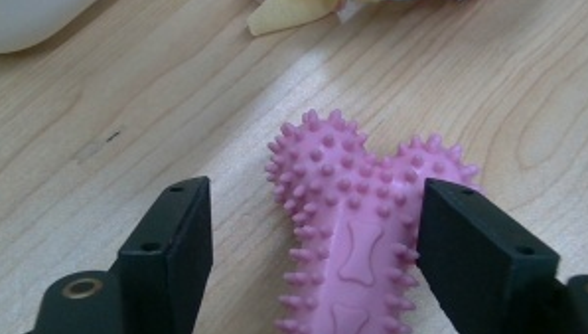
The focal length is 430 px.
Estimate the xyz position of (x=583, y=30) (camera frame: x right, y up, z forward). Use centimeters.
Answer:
(10.7, 5.0, 16.5)

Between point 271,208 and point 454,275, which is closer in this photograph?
point 454,275

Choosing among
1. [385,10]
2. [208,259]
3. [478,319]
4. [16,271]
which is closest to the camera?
[478,319]

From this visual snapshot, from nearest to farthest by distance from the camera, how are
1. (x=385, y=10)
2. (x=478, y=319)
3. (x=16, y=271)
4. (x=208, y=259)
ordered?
(x=478, y=319) < (x=208, y=259) < (x=16, y=271) < (x=385, y=10)

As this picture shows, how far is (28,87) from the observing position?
14.9 centimetres

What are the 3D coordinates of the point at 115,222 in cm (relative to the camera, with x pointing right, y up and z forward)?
(-5.7, -1.8, 13.3)

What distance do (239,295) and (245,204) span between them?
0.028 m

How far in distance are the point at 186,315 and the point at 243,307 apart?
0.161 ft

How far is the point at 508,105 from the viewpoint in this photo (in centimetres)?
15.3

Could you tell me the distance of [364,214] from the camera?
0.314ft

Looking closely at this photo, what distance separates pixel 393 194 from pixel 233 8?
0.348 feet

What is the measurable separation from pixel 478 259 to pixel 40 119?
142 mm

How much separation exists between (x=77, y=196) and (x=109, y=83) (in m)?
0.042

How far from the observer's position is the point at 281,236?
13.3 cm

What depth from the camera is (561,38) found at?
0.537ft

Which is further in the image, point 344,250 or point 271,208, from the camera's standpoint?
point 271,208

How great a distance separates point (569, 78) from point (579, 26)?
2.4 cm

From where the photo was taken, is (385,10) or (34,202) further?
(385,10)

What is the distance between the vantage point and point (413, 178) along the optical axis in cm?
9.6

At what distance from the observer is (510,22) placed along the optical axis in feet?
0.543

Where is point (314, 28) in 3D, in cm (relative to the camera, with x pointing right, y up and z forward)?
(0.7, 5.1, 16.2)

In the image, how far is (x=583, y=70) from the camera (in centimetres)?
15.9

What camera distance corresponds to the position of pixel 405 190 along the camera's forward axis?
0.096 meters
